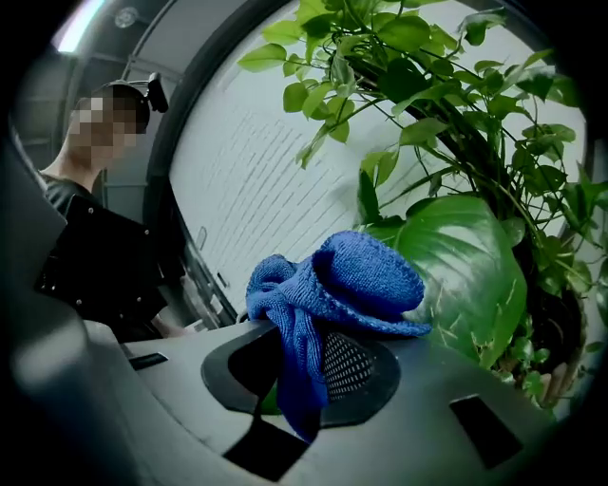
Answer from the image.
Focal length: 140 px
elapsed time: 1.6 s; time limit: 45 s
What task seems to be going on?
Possibly wiping plant leaves
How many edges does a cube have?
A cube has 12 edges.
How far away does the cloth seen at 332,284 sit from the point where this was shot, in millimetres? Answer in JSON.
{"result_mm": 91}
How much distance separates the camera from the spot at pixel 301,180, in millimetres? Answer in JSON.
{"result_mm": 715}
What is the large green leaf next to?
The large green leaf is next to the blue cloth.
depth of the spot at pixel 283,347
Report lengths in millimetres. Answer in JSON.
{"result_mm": 82}
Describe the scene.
A wide fisheye view shows a bunched-up piece of fabric close to the camera, with a leafy green plant on the right. A person in dark clothing with a device strapped to their head stands on the left. The background is mostly a pale surface, with a bright light at the top left.
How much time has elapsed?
1.6 s
